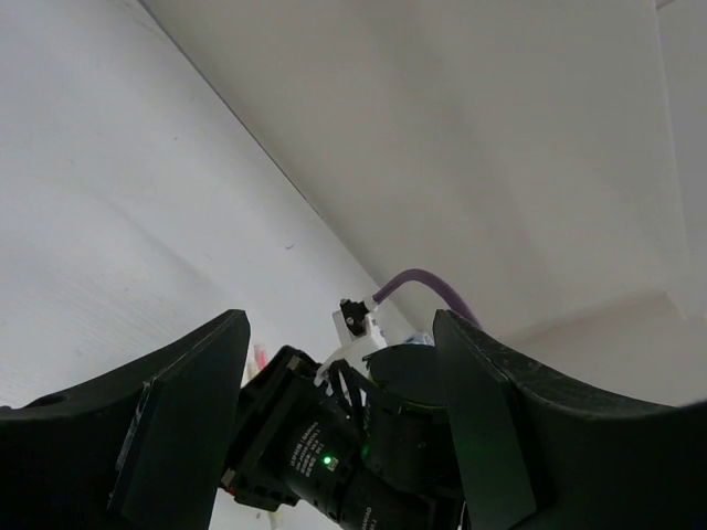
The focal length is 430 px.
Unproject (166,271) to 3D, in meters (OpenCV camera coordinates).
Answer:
(-0.173, 0.000, 0.392)

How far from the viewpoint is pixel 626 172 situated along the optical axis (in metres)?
0.703

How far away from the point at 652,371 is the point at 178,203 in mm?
900

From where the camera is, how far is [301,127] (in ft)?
2.174

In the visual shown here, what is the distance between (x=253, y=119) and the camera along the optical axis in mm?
655

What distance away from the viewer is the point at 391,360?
219 mm

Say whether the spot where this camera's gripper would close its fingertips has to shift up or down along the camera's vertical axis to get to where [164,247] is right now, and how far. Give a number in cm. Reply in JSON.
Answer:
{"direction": "up", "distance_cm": 3.8}

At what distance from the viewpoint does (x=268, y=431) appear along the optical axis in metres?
0.262

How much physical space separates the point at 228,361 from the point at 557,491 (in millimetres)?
90

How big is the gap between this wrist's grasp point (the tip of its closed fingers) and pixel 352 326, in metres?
0.167

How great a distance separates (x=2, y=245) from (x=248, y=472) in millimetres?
215

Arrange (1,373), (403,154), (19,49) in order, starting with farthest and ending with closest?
(403,154), (19,49), (1,373)

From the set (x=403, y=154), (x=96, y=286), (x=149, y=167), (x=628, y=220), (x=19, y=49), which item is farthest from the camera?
(x=628, y=220)

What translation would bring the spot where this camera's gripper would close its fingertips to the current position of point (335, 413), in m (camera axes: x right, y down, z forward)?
(-0.007, 0.072, 0.117)

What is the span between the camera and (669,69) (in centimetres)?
59.4

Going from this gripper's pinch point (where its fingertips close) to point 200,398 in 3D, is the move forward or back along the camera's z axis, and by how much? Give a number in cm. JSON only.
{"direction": "back", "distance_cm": 4.7}

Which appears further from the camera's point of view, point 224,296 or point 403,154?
point 403,154

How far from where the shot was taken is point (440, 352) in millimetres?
137

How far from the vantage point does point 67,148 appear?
0.351 metres

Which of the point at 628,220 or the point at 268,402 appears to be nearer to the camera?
the point at 268,402

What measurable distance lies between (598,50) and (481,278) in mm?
444

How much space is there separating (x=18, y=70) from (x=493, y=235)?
0.705 metres

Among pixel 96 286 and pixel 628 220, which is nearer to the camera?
pixel 96 286

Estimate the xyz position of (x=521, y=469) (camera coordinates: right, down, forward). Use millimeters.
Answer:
(27, 33, 71)

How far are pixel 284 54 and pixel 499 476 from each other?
2.043ft

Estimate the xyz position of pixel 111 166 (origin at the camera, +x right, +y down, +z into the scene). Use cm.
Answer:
(-22.0, -9.4, 38.3)

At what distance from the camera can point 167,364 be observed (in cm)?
9.3
